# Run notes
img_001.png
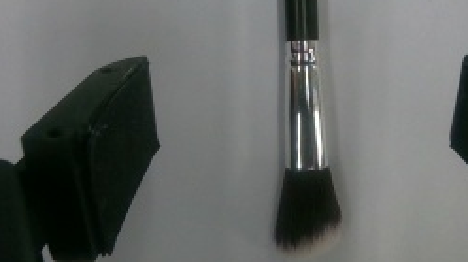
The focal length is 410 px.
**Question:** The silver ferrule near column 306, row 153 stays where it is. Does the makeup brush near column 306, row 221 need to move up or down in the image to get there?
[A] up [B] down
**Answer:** A

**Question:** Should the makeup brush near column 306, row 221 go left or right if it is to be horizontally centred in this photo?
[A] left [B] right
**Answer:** A

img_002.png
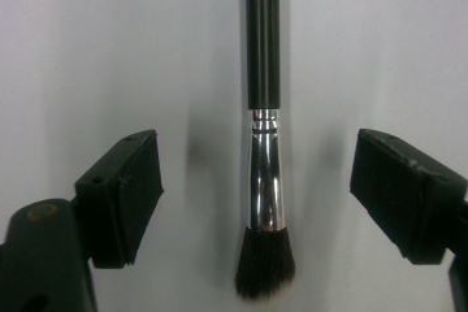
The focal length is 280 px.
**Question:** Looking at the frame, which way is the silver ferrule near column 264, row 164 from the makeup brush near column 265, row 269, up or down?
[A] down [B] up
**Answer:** B

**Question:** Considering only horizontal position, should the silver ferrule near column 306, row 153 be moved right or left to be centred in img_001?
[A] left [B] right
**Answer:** A

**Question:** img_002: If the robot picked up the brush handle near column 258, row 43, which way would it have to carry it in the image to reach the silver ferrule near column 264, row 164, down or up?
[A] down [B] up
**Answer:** A

